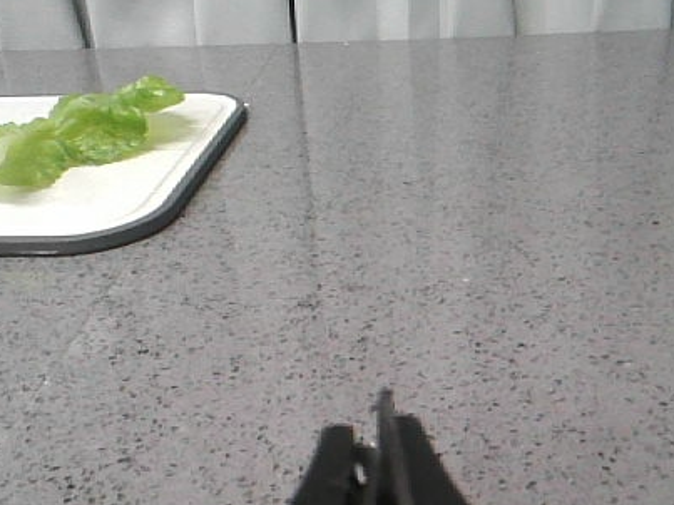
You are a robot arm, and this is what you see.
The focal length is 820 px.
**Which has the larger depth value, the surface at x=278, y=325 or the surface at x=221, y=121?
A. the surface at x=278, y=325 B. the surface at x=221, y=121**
B.

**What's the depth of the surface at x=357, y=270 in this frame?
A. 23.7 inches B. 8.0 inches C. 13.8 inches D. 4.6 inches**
C.

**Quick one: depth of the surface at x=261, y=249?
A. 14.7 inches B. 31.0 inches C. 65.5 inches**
A.

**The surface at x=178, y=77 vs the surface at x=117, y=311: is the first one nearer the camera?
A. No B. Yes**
A.

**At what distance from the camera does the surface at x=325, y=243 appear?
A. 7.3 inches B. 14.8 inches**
B.

